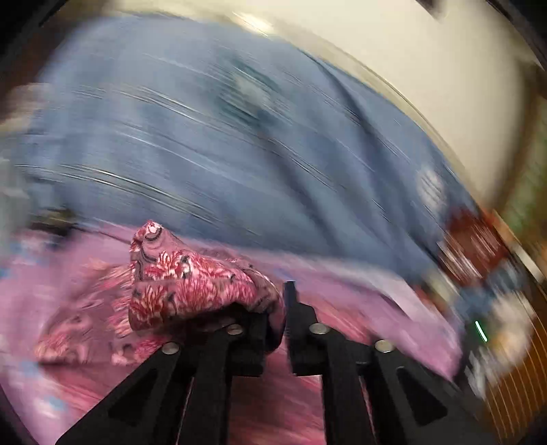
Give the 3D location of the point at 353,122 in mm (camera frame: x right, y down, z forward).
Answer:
(116, -166, 269)

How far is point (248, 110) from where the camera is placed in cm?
22.8

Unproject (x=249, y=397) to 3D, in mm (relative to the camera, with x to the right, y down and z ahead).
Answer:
(-27, 164, 164)

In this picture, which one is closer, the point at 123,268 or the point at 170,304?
the point at 170,304

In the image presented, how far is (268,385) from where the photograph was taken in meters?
0.183

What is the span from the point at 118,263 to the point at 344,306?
0.346 metres

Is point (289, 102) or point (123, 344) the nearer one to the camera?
point (123, 344)

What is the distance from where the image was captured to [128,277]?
0.684ft

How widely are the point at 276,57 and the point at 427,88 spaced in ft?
2.190

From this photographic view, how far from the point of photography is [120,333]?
152 millimetres

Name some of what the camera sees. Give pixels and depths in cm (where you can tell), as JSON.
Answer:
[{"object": "purple flowered bedsheet", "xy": [358, 294], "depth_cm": 34.9}, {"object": "red-and-white floral garment", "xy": [191, 284]}]

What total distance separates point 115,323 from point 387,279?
525 millimetres

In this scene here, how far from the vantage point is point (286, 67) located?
8.79 inches

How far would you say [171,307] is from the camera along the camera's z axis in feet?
0.251

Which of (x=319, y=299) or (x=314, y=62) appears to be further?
(x=319, y=299)

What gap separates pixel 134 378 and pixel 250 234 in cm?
30.5

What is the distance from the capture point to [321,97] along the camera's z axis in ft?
0.809

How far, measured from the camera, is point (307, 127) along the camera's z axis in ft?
0.829
